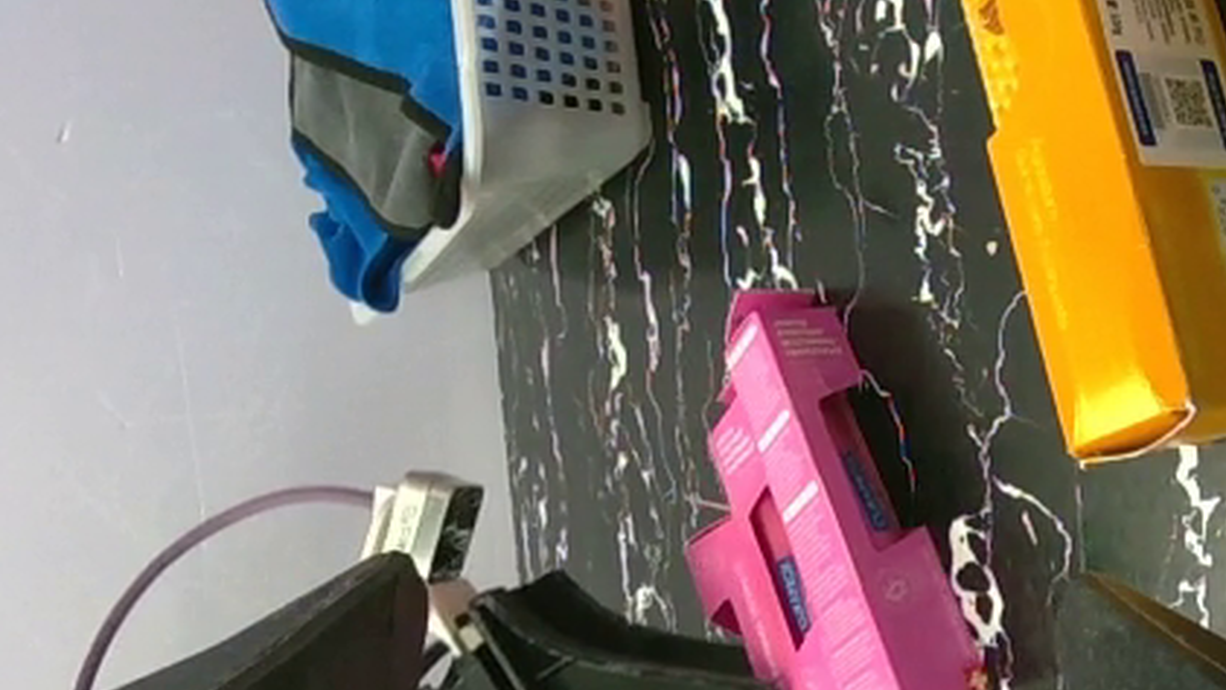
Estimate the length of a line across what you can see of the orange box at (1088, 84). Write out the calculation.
True size ≈ 5.5 cm
Opposite edges: (995, 109), (1223, 48)
Apparent size = √((1223 - 995)² + (109 - 48)²) = 236 px
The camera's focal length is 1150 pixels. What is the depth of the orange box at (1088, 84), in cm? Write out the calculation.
Depth = focal length × true size / apparent size = 1150 × 5.5 / 236 = 26.8 cm
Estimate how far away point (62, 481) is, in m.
0.780
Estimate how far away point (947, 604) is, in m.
0.389
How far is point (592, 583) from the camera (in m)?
0.716
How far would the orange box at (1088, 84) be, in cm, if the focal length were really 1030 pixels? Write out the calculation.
Depth = focal length × true size / apparent size = 1030 × 5.5 / 236 = 24.0 cm
